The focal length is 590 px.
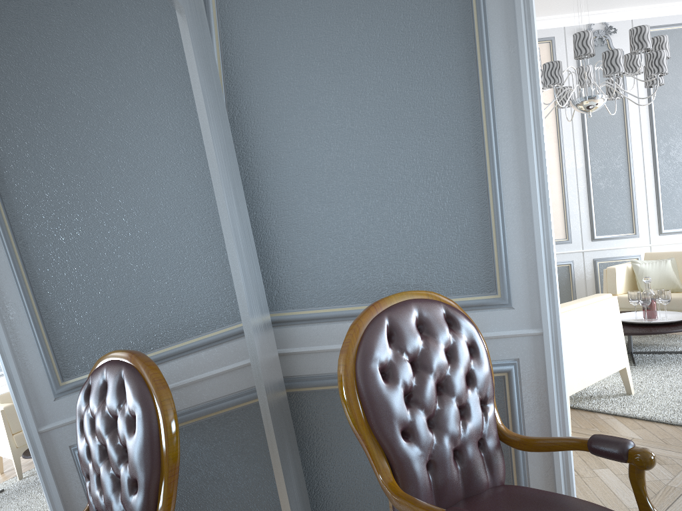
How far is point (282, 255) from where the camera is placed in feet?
5.74

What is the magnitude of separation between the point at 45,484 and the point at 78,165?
1.26ft

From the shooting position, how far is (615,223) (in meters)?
5.26

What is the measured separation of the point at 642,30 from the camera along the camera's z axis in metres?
3.45

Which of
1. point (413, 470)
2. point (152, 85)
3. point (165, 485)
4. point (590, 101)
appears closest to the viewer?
point (165, 485)

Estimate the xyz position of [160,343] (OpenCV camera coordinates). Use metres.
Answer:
(-0.27, 0.15, 0.89)

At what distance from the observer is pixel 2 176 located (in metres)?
0.59

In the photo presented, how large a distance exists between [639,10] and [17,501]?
5.94 m

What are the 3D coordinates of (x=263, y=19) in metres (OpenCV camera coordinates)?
(-0.23, -0.66, 1.74)

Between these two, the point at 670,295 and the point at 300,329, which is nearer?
the point at 300,329

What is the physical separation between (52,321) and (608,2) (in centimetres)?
548

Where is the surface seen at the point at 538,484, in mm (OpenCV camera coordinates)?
(576, 698, 1723)

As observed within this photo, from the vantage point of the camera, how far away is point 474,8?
1.70 m

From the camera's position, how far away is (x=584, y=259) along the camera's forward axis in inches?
208

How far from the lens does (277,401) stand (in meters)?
1.54

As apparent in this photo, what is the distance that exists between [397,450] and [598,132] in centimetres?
470

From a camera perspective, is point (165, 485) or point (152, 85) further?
point (152, 85)

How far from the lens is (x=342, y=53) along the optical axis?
173cm

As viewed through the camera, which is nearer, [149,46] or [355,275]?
[149,46]

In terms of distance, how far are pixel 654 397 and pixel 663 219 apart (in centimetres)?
270

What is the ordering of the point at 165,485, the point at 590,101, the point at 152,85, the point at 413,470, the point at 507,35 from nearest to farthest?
1. the point at 165,485
2. the point at 152,85
3. the point at 413,470
4. the point at 507,35
5. the point at 590,101

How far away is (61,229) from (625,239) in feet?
17.7

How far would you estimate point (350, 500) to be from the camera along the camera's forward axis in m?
1.75
